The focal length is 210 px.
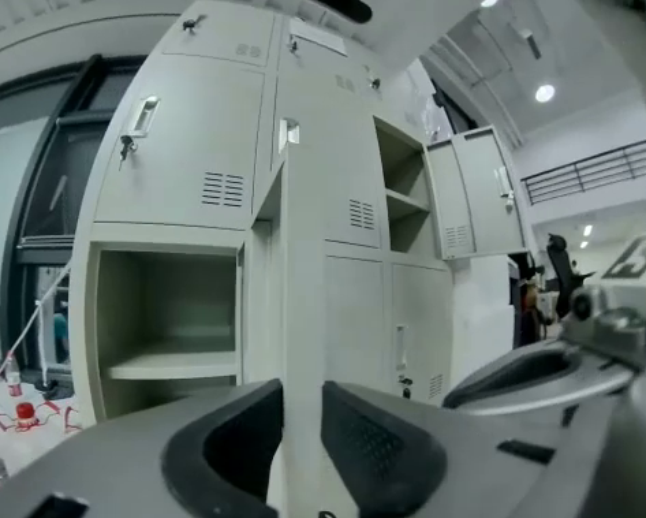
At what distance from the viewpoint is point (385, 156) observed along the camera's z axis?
2.489 feet

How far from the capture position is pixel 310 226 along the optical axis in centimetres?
11.2

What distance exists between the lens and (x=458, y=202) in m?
0.602

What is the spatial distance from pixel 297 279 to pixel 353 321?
1.078ft

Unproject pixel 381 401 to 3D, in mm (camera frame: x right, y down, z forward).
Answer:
(28, 62, 79)

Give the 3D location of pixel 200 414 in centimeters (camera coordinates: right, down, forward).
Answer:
(-4.5, 5.7, 5.5)

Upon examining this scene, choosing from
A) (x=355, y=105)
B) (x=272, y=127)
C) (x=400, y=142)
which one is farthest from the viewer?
(x=400, y=142)

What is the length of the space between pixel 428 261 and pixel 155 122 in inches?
27.85

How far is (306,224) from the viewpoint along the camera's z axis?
0.111 m

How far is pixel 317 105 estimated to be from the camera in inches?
18.27

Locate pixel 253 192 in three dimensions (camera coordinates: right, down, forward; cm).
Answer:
(-11.9, -12.0, 34.3)

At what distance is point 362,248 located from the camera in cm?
44.2

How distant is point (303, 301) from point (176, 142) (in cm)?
38.2

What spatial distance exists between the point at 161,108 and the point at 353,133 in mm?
436

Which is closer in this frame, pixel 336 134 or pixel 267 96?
pixel 267 96

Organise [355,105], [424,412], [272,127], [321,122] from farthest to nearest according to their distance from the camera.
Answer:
[355,105] → [321,122] → [272,127] → [424,412]

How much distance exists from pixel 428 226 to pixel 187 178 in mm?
716

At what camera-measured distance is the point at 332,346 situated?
1.215ft

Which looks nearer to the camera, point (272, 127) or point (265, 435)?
point (265, 435)

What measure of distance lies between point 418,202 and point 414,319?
1.288ft

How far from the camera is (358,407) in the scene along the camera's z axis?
0.074m

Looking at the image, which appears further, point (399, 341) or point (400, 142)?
point (400, 142)

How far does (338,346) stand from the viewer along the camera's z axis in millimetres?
377
